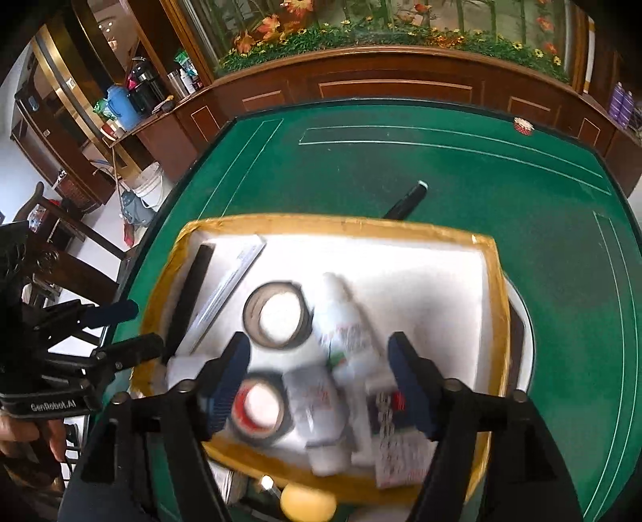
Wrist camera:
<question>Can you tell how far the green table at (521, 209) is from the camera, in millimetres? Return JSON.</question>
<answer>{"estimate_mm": 204}</answer>
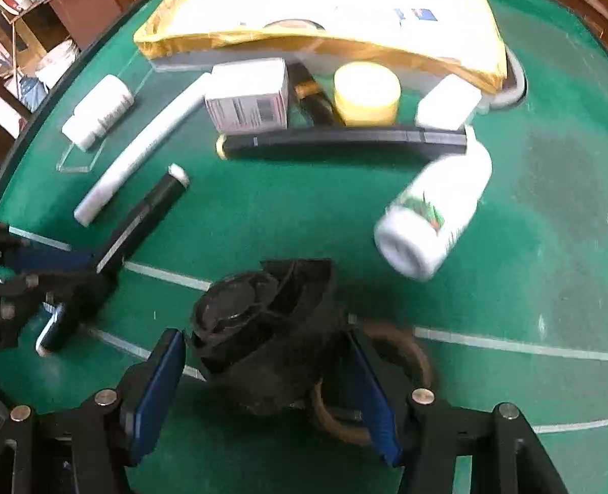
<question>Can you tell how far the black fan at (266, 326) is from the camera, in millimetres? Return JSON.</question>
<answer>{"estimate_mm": 103}</answer>
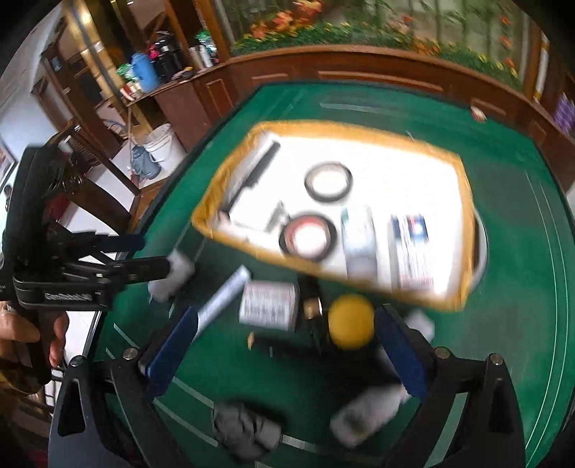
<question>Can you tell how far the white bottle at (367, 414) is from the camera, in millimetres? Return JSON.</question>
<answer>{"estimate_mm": 121}</answer>
